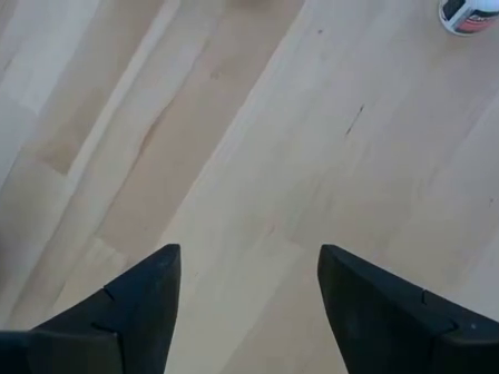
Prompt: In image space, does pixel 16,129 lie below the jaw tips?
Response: no

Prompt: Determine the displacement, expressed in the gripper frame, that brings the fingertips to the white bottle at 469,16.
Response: 5.4 in right, then 3.4 in up, then 5.4 in forward

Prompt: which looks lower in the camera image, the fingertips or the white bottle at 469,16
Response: the fingertips

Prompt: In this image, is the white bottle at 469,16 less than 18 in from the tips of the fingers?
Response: yes

